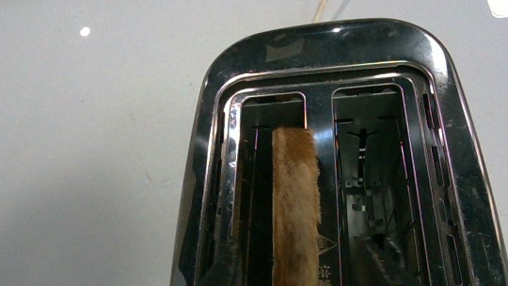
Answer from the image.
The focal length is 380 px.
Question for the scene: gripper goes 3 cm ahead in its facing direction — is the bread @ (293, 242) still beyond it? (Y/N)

Y.

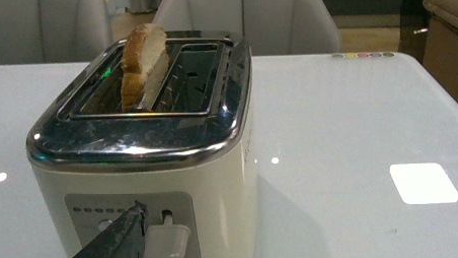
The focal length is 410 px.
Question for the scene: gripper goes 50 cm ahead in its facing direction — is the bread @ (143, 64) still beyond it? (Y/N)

N.

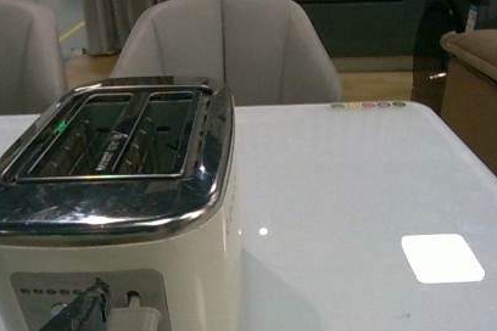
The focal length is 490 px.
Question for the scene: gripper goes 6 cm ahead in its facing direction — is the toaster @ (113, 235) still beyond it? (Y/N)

Y.

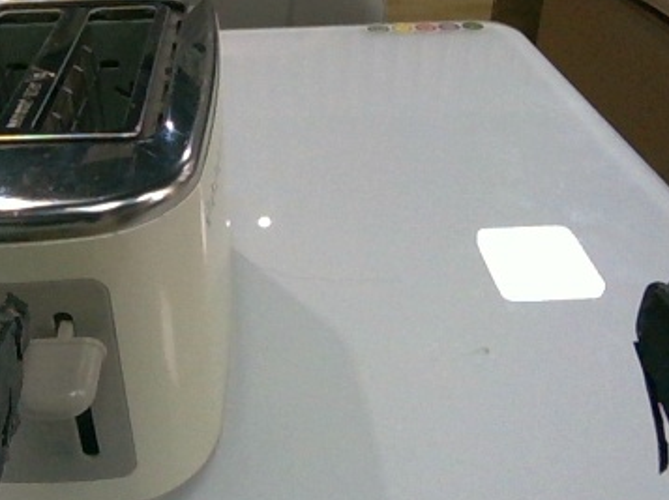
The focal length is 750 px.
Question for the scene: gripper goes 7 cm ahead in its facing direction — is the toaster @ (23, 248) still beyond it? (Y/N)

Y.

